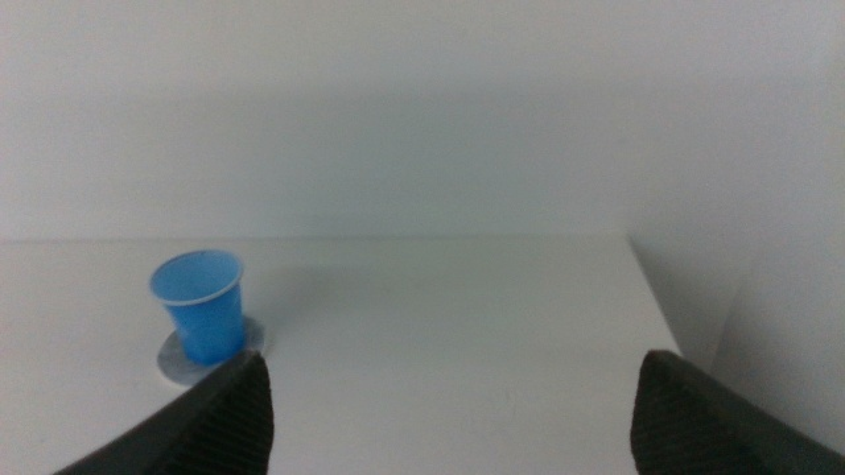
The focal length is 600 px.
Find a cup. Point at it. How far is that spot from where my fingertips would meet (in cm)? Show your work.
Where the fingertips would meet: pixel (450, 401), depth ≈ 11.9 cm
Cup: pixel (194, 283), depth ≈ 49.2 cm
Forward = object depth − fingertip depth = 49.2 − 11.9 = 37.3 cm
Right of the fingertips ≈ -18.7 cm
Down from the fingertips ≈ 0.3 cm
Straight-line distance = √(forward² + right² + down²) = √(37.3² + (-18.7)² + 0.3²) = 41.7 cm
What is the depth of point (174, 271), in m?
0.492
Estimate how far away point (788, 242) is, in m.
0.608
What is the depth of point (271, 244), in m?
0.675
